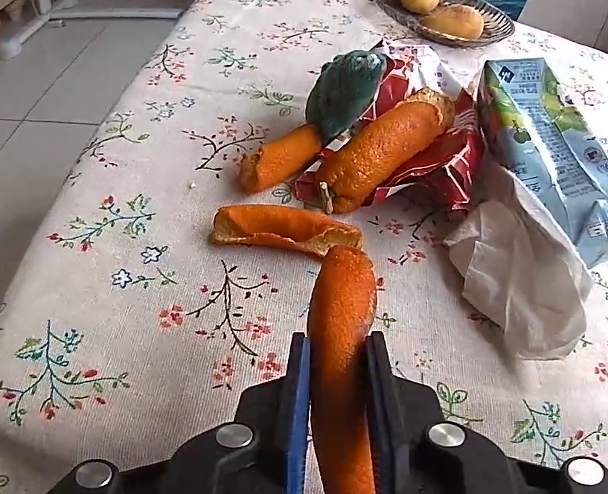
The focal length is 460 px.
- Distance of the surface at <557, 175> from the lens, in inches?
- 8.3 in
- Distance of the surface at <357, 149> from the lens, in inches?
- 8.9 in
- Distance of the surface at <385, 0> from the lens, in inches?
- 16.5 in
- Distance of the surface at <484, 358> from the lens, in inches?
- 7.3 in
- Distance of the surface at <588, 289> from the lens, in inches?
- 6.8 in
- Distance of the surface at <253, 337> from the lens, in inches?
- 7.1 in
